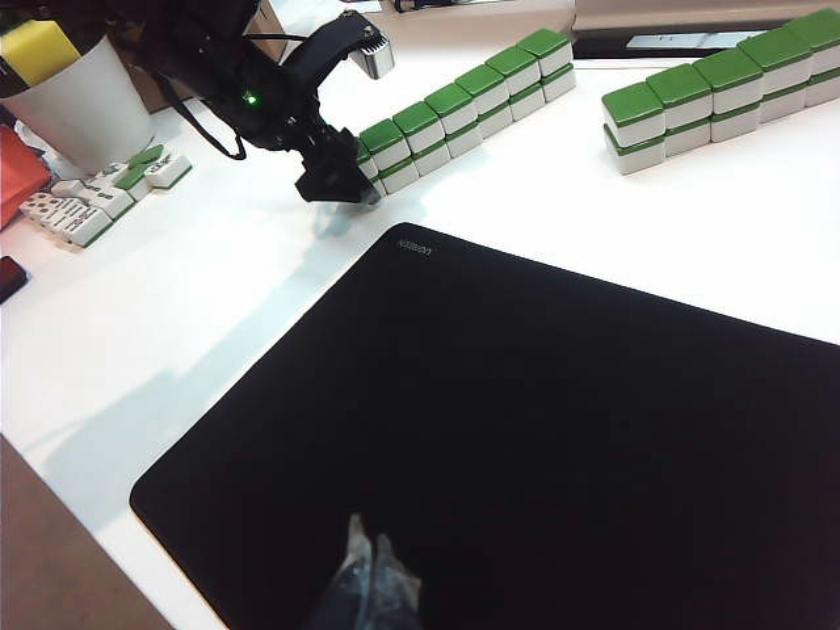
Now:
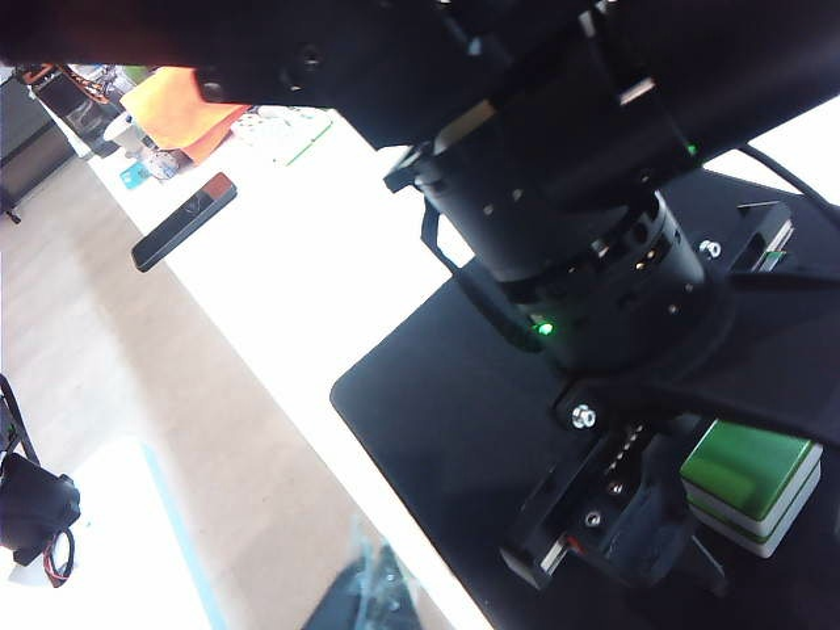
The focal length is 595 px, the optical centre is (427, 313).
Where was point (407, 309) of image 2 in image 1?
[216, 394]
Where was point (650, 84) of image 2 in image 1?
moved
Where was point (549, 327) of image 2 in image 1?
moved
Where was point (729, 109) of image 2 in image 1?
moved
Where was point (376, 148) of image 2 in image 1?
moved
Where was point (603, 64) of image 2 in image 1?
moved
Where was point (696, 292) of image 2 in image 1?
moved
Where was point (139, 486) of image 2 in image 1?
out of view
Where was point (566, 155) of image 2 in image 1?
moved
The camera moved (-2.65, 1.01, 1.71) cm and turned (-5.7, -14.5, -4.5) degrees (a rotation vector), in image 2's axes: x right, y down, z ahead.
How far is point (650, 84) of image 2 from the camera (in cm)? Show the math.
Same point in image 1: it moved, so can't triangulate
Estimated depth: about 13.3 cm
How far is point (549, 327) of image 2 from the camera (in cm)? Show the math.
Same point in image 1: it moved, so can't triangulate
Estimated depth: about 18.8 cm
